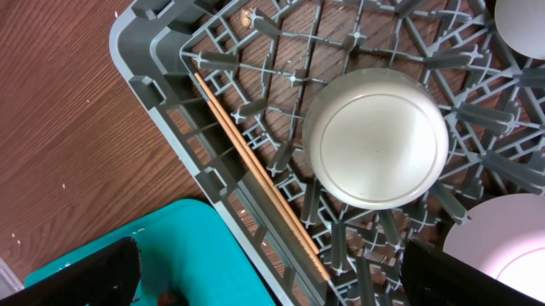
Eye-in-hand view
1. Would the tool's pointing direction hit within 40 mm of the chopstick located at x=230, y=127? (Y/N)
N
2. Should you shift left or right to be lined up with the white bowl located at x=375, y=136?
The answer is right.
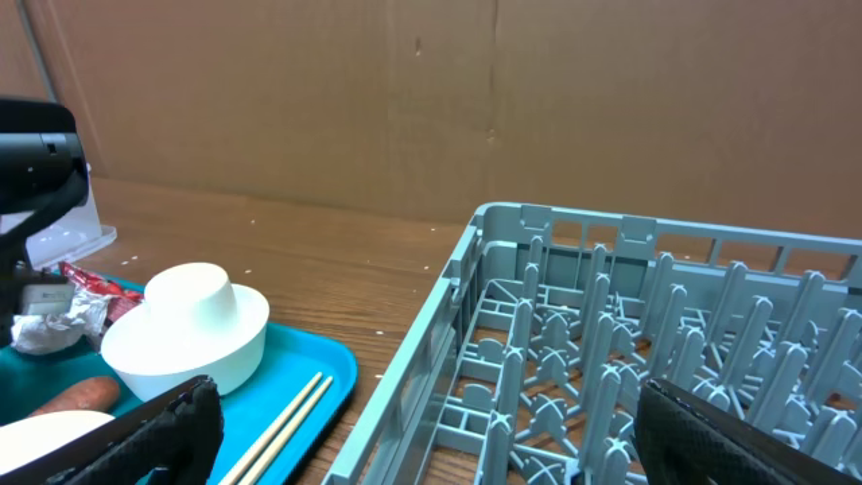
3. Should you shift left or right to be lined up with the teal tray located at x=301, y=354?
The answer is left.
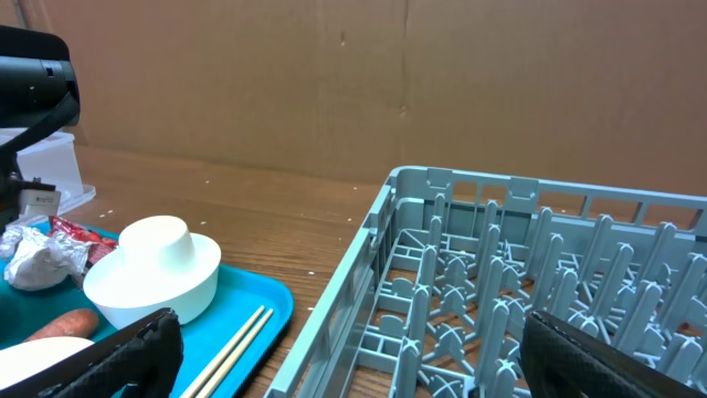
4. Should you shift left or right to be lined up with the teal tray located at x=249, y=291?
The answer is left.
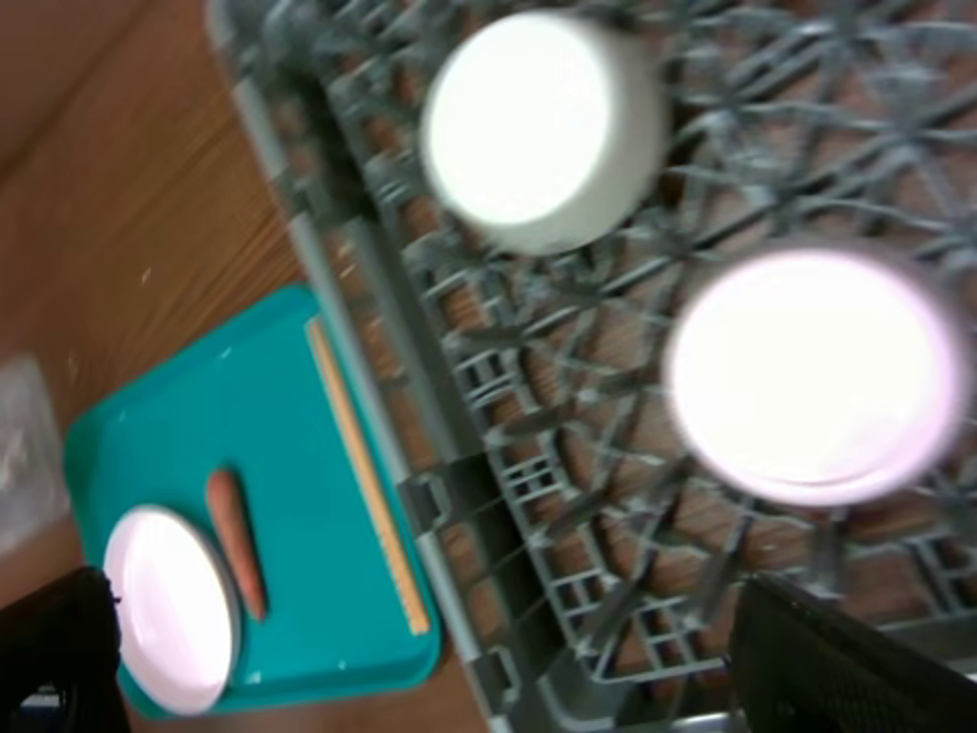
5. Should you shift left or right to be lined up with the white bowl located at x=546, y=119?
The answer is right.
